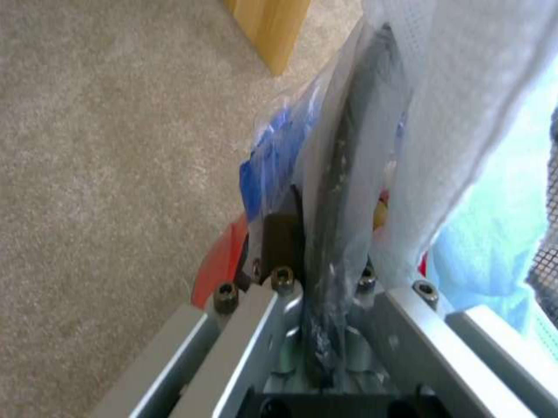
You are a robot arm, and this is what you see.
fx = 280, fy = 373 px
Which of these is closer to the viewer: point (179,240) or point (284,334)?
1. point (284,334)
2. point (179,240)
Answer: 1. point (284,334)
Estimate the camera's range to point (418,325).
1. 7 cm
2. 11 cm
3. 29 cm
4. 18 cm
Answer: 1. 7 cm
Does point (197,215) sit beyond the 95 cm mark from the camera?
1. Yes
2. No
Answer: 2. No
